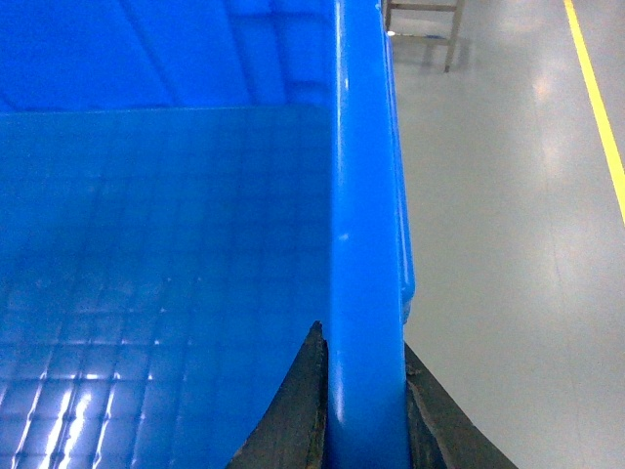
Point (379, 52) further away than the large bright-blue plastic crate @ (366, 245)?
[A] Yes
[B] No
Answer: [A]
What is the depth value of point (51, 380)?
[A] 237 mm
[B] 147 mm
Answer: [A]
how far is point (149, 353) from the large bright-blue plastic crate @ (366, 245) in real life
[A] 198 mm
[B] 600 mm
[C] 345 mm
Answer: [A]
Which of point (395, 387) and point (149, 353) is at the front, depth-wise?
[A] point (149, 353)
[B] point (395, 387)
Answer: [B]
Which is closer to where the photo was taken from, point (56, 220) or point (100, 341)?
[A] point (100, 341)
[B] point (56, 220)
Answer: [A]
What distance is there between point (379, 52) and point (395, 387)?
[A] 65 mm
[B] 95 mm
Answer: [B]
